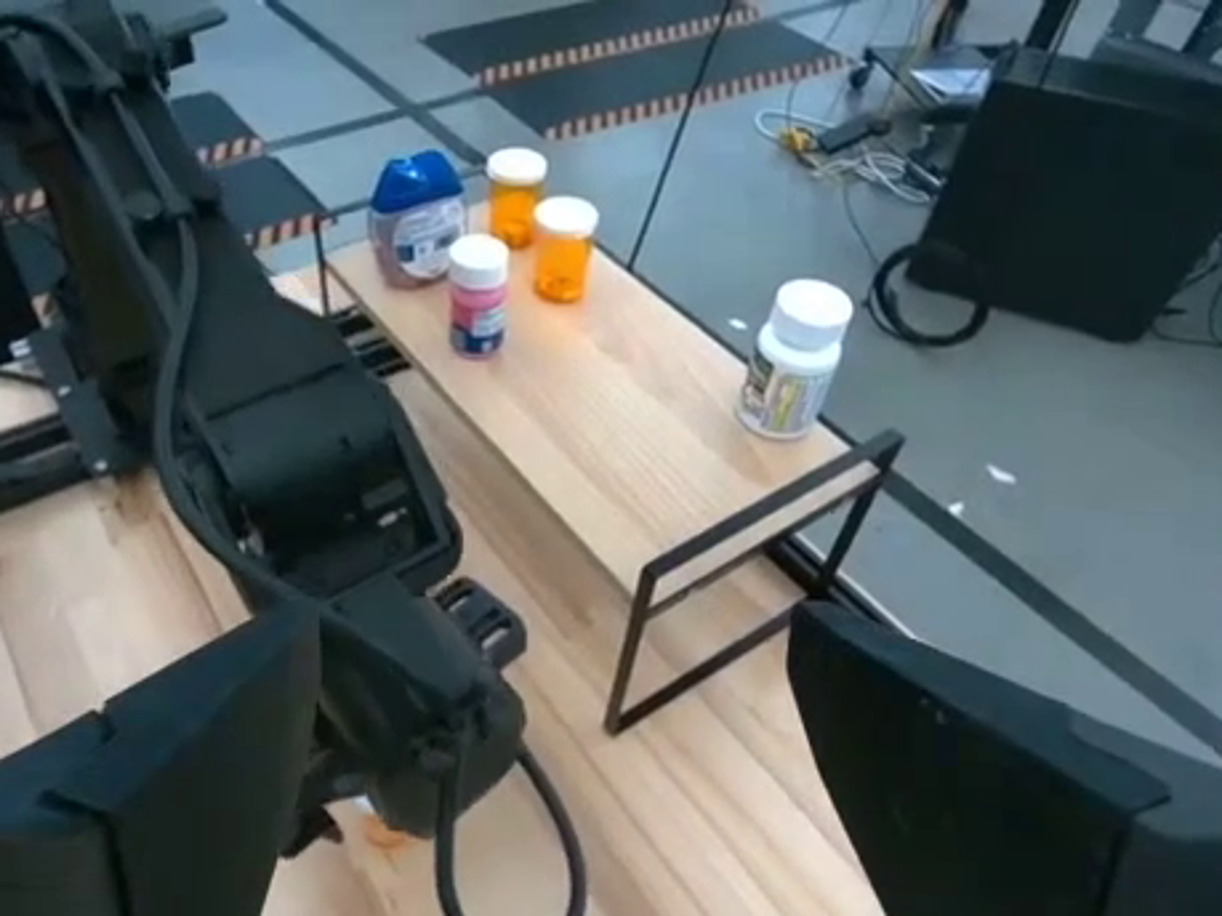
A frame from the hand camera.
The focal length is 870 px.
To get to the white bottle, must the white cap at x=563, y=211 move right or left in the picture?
right
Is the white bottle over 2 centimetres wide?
Yes
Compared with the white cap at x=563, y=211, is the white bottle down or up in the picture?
down
